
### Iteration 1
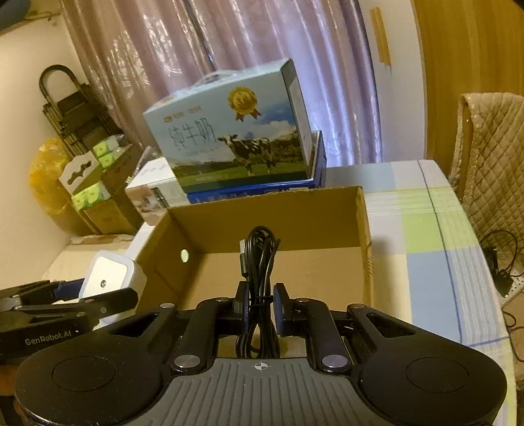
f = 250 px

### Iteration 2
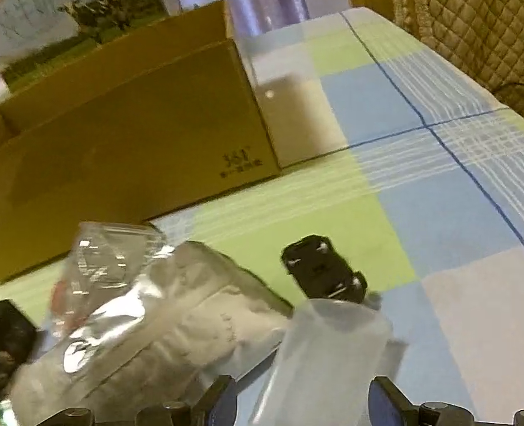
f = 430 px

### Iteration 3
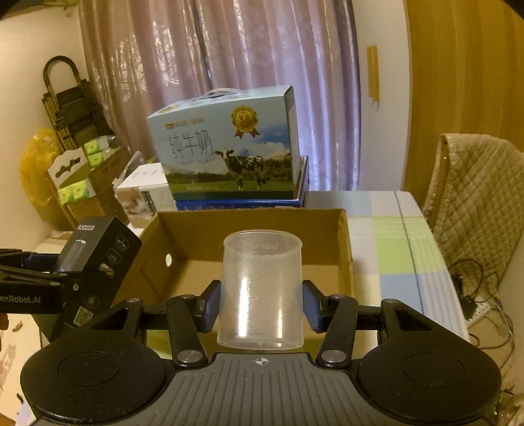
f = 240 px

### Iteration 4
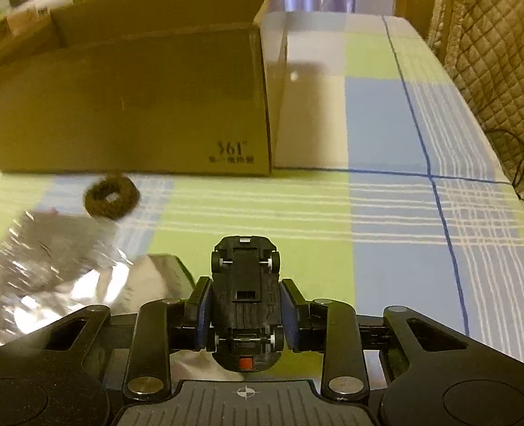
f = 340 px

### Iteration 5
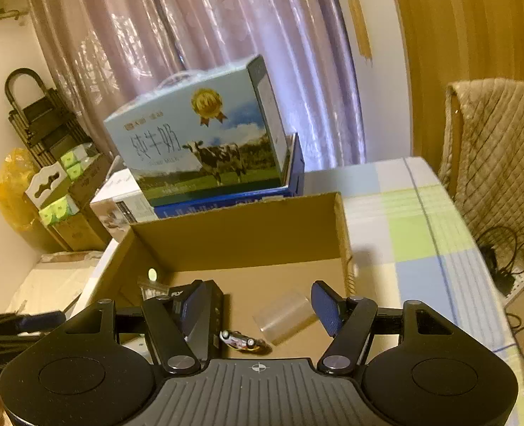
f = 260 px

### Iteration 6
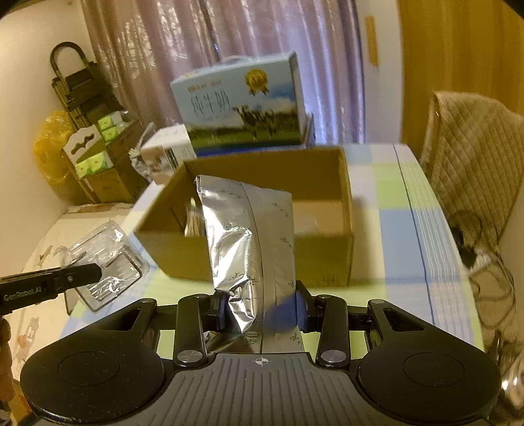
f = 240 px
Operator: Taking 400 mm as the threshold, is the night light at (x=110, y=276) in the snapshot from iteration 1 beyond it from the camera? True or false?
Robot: False
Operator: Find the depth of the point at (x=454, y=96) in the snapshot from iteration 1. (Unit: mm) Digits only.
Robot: 400
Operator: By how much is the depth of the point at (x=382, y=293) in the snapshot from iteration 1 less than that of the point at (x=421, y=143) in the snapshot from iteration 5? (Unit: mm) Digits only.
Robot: 184
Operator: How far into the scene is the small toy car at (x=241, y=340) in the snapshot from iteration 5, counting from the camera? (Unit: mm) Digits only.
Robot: 308
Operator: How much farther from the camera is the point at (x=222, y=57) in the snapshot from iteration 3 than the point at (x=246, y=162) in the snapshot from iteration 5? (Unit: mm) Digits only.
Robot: 747
